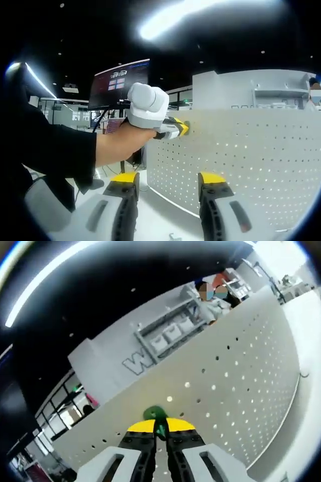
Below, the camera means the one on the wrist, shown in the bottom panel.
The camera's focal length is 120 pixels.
### When you look at this picture and think about how far things are from the camera, which would you say is nearer, the small green hook at (155, 415) or the white perforated mounting plate at (237, 379)?
the small green hook

### Estimate the distance from the camera to the surface at (105, 369). (in inches)
93.3 inches

### Which is the far one, the surface at (184, 365) or the surface at (246, 314)?
the surface at (246, 314)

### which one is more distant the surface at (123, 419) or the surface at (150, 324)
the surface at (150, 324)

### So how far away from us is the surface at (215, 439) in this picture in inches?
5.0 inches

### Along the viewing direction, how far away is the surface at (221, 357) in inches?
5.3 inches

